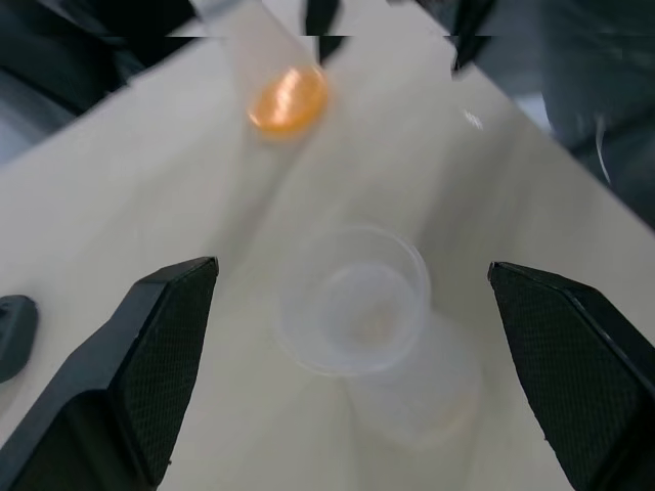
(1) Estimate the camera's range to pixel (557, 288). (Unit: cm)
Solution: ~7.5cm.
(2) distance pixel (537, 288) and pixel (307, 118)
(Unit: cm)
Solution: ~41.2cm.
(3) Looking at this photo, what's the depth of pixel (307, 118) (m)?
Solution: ~0.458m.
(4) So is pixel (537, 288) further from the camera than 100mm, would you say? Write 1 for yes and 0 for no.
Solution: 0
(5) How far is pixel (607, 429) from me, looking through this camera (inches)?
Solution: ~2.4in.
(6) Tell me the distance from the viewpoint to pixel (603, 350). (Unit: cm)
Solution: ~6.3cm.
